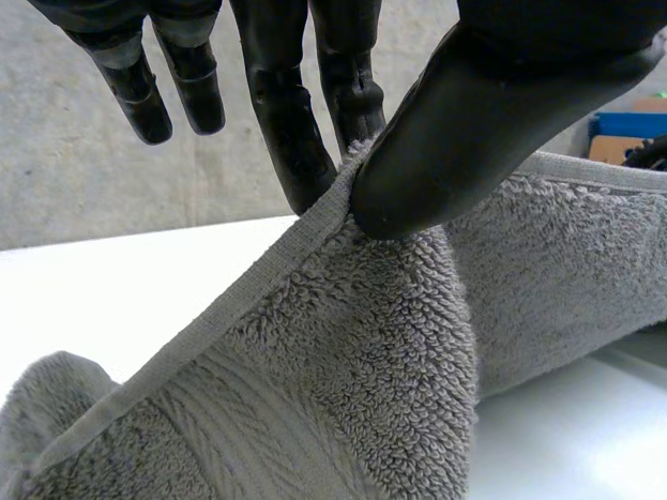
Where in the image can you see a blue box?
(631, 123)

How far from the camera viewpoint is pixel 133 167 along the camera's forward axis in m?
0.613

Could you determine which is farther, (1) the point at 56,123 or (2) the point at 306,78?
(2) the point at 306,78

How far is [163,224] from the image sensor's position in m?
0.660

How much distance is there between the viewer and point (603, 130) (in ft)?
4.128

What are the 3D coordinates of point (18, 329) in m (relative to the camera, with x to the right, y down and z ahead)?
(-0.268, 0.067, 0.353)

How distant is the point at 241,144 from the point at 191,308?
0.372 meters

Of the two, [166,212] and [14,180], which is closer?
[14,180]

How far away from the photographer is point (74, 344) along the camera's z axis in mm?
335

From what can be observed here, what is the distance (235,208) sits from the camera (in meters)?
0.720

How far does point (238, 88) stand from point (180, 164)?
0.152 meters

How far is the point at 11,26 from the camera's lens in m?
0.496

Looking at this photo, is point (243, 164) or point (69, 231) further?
point (243, 164)

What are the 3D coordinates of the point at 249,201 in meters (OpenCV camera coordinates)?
(-0.145, -0.084, 0.732)

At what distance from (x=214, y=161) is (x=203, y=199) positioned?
0.065m

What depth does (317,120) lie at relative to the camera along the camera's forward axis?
76.3 centimetres

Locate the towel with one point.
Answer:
(340, 387)

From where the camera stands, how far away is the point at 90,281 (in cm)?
46.1

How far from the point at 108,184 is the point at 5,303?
0.250 metres
